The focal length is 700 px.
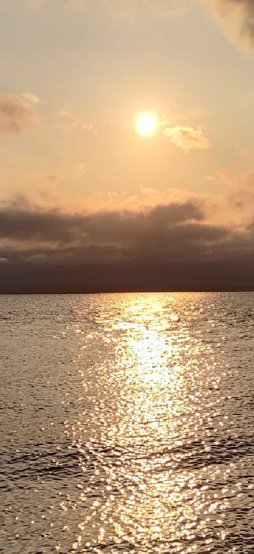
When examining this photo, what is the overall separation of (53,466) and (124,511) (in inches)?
249

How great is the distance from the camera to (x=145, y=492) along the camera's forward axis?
23672mm

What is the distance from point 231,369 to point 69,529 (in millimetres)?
42680

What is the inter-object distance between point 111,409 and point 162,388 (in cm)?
987

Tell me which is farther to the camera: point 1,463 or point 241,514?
point 1,463

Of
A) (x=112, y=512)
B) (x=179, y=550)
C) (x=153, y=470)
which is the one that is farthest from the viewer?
(x=153, y=470)

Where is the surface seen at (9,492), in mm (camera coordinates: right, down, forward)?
(-4099, 7546, 23598)

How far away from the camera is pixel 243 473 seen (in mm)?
25792

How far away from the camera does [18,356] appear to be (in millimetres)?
72020

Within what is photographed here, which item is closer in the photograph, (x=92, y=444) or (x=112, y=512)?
(x=112, y=512)

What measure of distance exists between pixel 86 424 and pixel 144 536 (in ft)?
54.6

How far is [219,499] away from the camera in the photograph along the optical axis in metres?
22.5

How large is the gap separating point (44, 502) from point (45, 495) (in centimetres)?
73

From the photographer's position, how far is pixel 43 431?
33.6 metres

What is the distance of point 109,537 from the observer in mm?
19338

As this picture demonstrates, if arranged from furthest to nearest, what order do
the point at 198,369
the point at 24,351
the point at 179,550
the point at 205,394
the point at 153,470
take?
the point at 24,351 > the point at 198,369 > the point at 205,394 > the point at 153,470 > the point at 179,550

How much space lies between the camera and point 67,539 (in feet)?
62.8

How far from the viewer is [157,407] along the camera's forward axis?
41601 mm

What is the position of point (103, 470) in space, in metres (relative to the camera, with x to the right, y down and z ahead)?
(-0.94, 7.67, 26.75)

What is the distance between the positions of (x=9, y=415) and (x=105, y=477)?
13114 mm

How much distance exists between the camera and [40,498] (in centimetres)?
2286

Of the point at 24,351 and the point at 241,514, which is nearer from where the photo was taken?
the point at 241,514

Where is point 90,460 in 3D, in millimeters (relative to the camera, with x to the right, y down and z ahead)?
(-1503, 7675, 28249)
